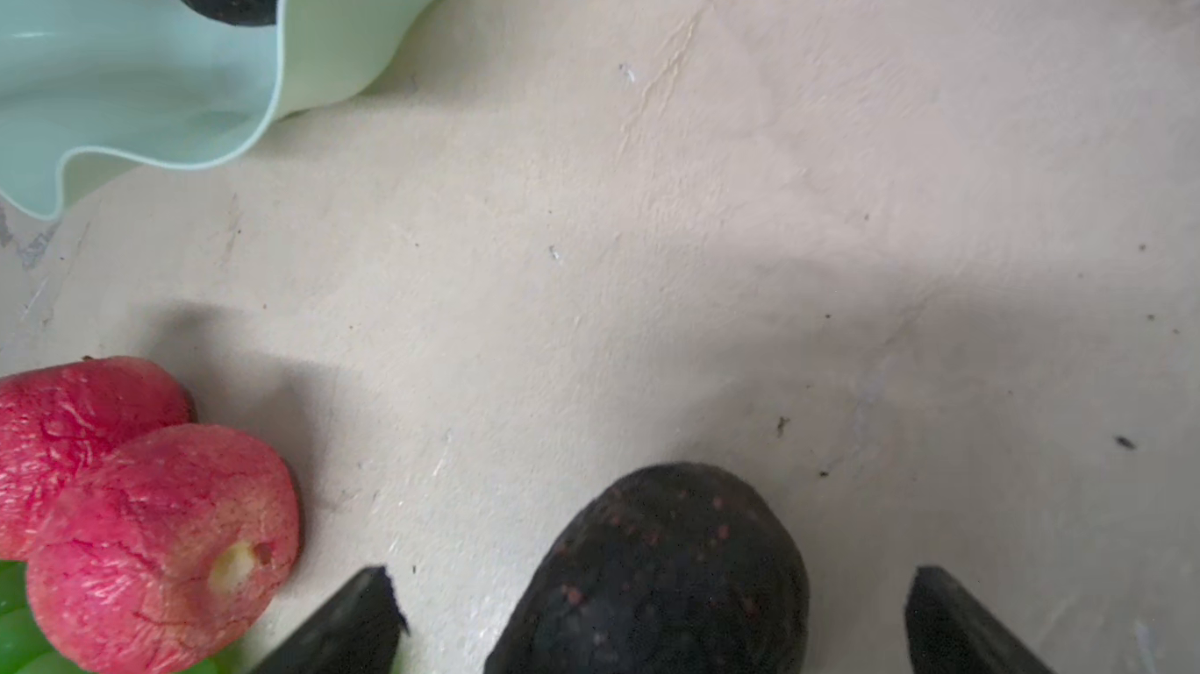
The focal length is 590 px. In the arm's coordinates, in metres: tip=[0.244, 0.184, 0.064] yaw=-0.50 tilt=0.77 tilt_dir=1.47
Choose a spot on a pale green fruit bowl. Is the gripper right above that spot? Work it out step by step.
Pale green fruit bowl: pixel (90, 80)
Spot straight below the gripper: (648, 607)
Offset right in the picture ≈ -0.202 m
Offset up in the picture ≈ 0.134 m
Picture right, in the arm's axes = (cos(yaw), sin(yaw)) = (cos(-0.50), sin(-0.50)) = (0.878, -0.479)
Picture up, in the arm's axes = (-sin(yaw), cos(yaw)) = (0.479, 0.878)
Move = offset right · picture right + offset up · picture up = -0.202 · (0.878, -0.479) + 0.134 · (0.479, 0.878) = (-0.113, 0.214) m
New position = tip + move = (0.244, 0.184) + (-0.113, 0.214) = (0.131, 0.398) m
Length of the move = √((-0.113)² + 0.214²) = 0.242 m
Lined up (within 0.02 m)? 0.242 ≥ 0.02, so no
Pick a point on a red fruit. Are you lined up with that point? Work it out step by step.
Red fruit: pixel (166, 555)
Spot straight below the gripper: (648, 607)
Offset right in the picture ≈ -0.123 m
Offset up in the picture ≈ -0.001 m
Picture right, in the arm's axes = (cos(yaw), sin(yaw)) = (cos(-0.50), sin(-0.50)) = (0.878, -0.479)
Picture up, in the arm's axes = (-sin(yaw), cos(yaw)) = (0.479, 0.878)
Move = offset right · picture right + offset up · picture up = -0.123 · (0.878, -0.479) + (-0.001) · (0.479, 0.878) = (-0.108, 0.058) m
New position = tip + move = (0.244, 0.184) + (-0.108, 0.058) = (0.136, 0.242) m
Length of the move = √((-0.108)² + 0.058²) = 0.123 m
Lined up (within 0.02 m)? 0.123 ≥ 0.02, so no
